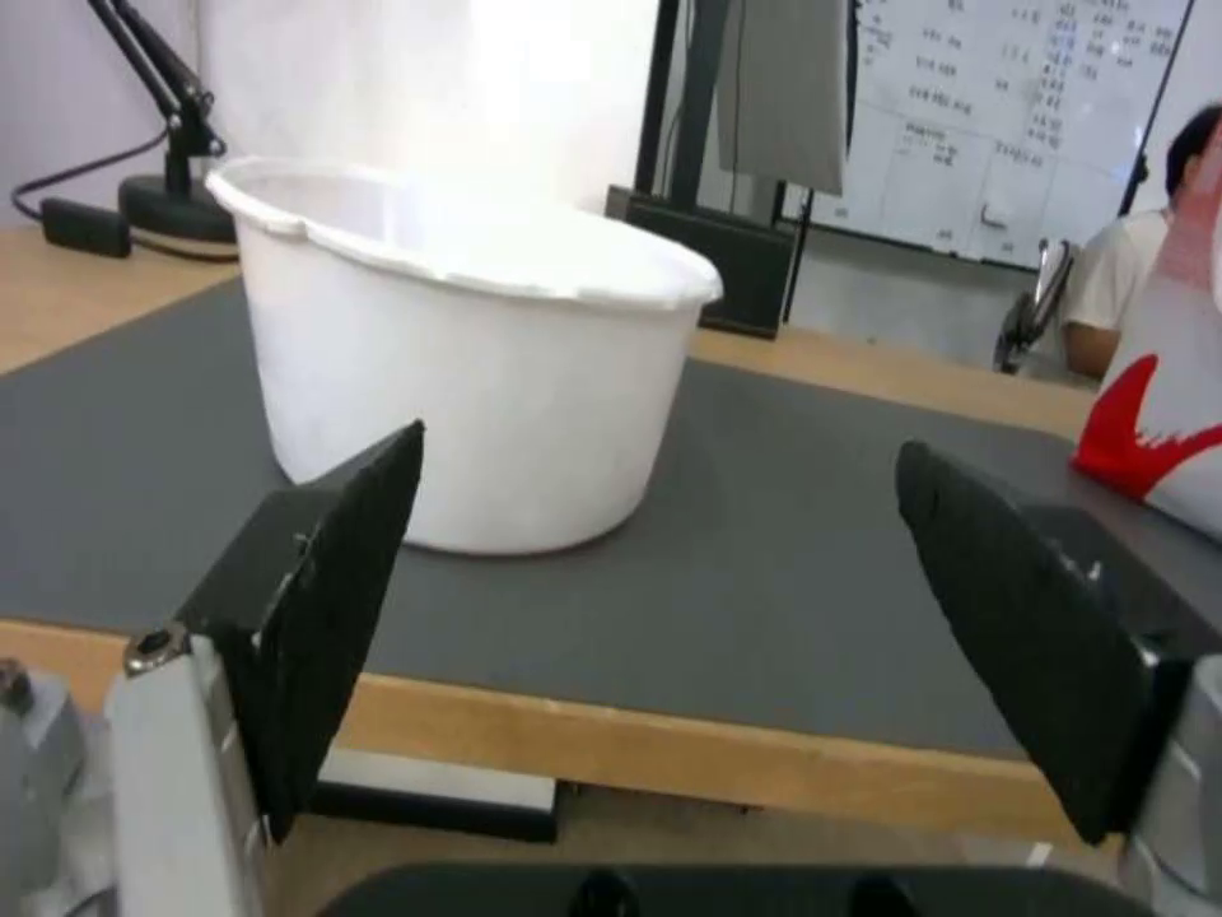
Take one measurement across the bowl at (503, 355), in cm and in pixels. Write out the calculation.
Actual size ≈ 18.5 cm
Endpoints: (255, 355), (686, 355)
Size in pixels = 686 - 255 = 431 px
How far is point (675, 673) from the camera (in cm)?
23.9
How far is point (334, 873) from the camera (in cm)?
102.0
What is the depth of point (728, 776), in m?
0.23
